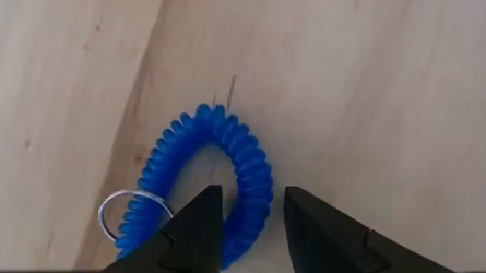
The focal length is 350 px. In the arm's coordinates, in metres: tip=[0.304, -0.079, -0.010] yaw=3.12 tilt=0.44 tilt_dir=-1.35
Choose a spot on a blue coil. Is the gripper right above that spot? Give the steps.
Blue coil: pixel (218, 178)
Where the gripper would land: (256, 204)
Offset right in the picture ≈ -0.012 m
Offset up in the picture ≈ 0.008 m
Picture right, in the arm's axes = (cos(yaw), sin(yaw)) = (cos(3.12), sin(3.12)) = (-1.000, 0.022)
Picture up, in the arm's axes = (-sin(yaw), cos(yaw)) = (-0.022, -1.000)
Move = offset right · picture right + offset up · picture up = -0.012 · (-1.000, 0.022) + 0.008 · (-0.022, -1.000) = (0.012, -0.008) m
Target = tip + move = (0.304, -0.079) + (0.012, -0.008) = (0.316, -0.087) m
Length of the move = √(0.012² + (-0.008)²) = 0.014 m
Lined up (within 0.02 m)? 0.014 < 0.02, so yes
